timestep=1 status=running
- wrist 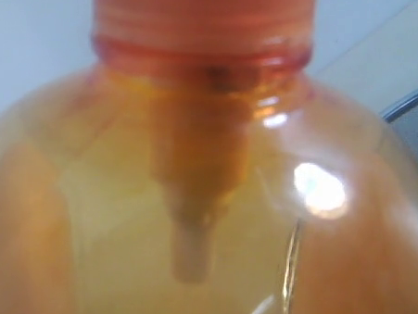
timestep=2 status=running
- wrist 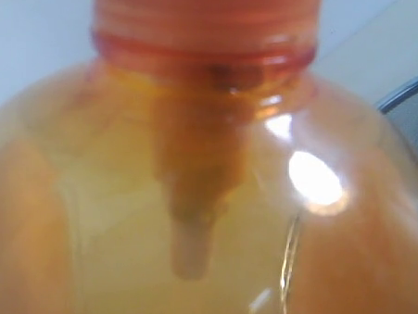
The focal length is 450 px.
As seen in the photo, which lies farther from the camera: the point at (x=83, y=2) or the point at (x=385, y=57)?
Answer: The point at (x=385, y=57).
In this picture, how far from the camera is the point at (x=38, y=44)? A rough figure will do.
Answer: Around 0.34 meters.
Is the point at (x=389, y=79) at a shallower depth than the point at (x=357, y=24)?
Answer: Yes.
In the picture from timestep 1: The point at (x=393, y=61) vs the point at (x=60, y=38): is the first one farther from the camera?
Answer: Yes.
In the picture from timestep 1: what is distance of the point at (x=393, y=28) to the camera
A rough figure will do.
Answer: Around 0.43 meters.
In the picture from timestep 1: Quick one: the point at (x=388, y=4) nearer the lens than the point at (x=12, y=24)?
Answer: No.
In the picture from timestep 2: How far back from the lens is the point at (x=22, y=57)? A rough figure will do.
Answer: Around 0.33 meters.
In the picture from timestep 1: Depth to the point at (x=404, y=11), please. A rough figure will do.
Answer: Around 0.44 meters.
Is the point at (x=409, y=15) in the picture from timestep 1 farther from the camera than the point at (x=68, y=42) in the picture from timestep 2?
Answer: Yes.
